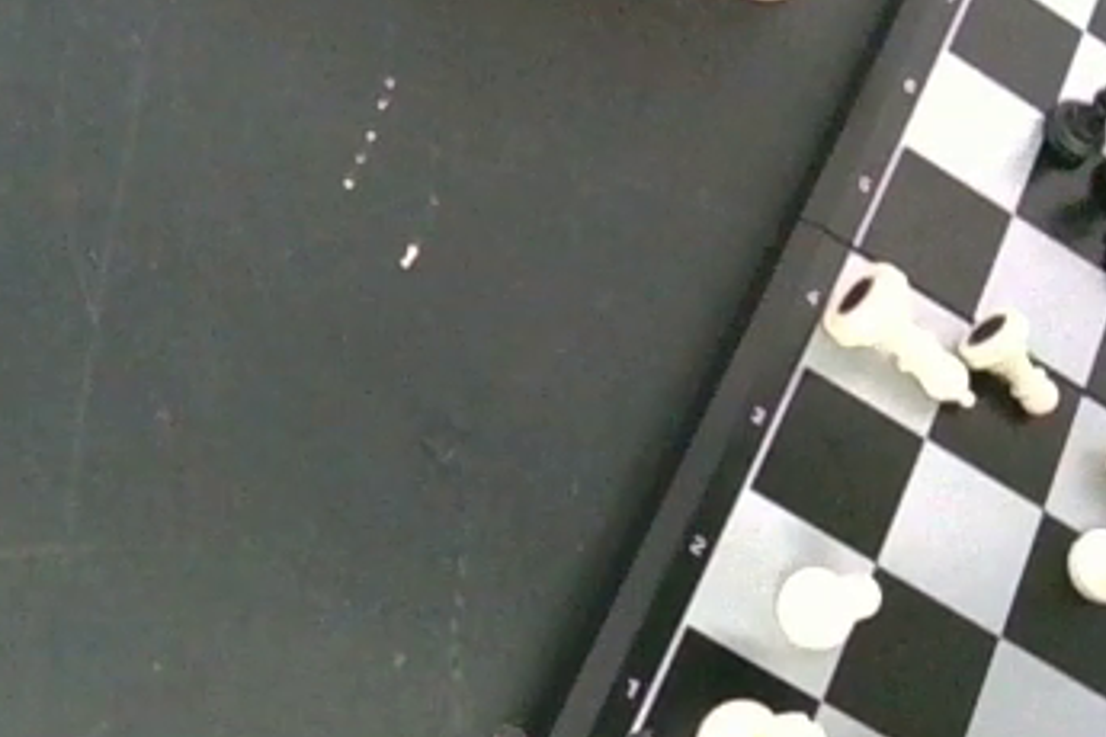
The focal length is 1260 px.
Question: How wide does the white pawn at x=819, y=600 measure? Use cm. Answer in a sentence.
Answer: That'd be about 1.6 cm.

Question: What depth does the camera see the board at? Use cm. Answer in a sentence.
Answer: The camera is 26.4 cm from the board.

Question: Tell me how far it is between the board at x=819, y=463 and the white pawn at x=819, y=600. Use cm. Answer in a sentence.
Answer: I get 3.1 cm.

